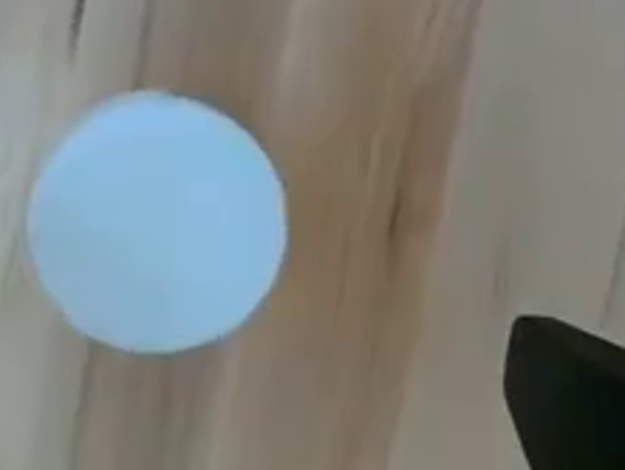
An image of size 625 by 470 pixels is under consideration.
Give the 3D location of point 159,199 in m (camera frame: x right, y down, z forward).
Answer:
(-0.026, -0.006, 0.155)

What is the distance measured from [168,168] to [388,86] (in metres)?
0.085

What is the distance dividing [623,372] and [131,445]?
6.10 inches

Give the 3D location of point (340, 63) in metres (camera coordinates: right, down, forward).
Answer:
(0.006, -0.041, 0.223)

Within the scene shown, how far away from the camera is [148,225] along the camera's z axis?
155 mm

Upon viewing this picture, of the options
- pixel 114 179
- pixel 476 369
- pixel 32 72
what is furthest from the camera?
pixel 476 369

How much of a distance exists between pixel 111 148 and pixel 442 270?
0.340 ft

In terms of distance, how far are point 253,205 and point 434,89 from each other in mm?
84

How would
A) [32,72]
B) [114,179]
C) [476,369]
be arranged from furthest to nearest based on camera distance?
[476,369] → [32,72] → [114,179]

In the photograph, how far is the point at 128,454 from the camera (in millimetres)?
225

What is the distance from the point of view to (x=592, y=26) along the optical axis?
0.753ft

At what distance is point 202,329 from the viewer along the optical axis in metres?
0.159

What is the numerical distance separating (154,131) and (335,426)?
0.345ft

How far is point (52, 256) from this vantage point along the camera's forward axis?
15.3cm

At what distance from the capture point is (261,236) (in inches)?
6.23

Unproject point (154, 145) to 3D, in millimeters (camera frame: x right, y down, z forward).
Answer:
(-27, -15, 154)

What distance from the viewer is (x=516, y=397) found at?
0.115 metres

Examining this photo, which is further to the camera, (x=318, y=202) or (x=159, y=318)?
(x=318, y=202)

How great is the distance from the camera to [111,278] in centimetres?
15.5

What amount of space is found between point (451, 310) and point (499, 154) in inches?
1.53

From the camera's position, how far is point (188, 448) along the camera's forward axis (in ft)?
0.744

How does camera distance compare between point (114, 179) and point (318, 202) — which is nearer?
point (114, 179)
